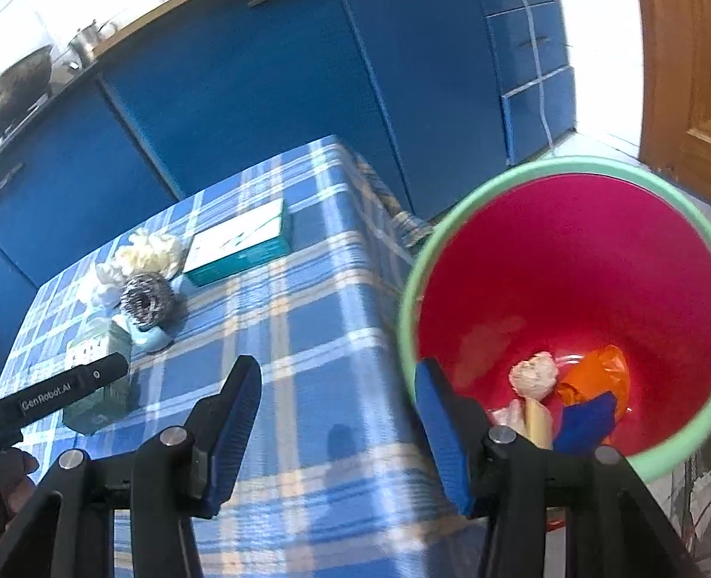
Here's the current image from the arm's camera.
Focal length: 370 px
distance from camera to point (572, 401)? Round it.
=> 35 cm
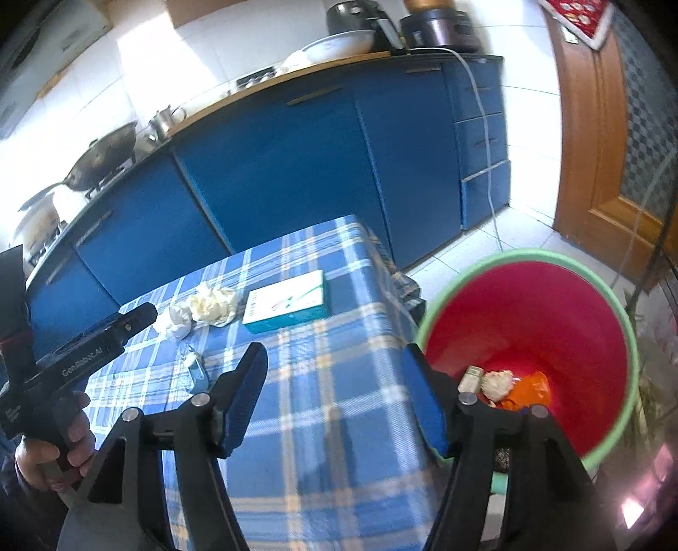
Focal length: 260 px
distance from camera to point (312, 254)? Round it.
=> 34 cm
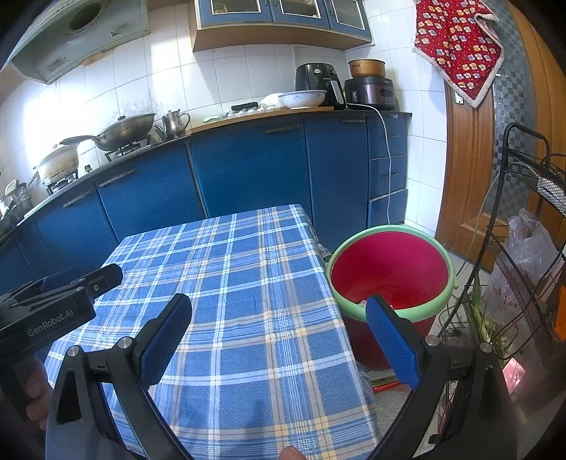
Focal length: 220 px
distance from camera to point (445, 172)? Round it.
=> 92 cm
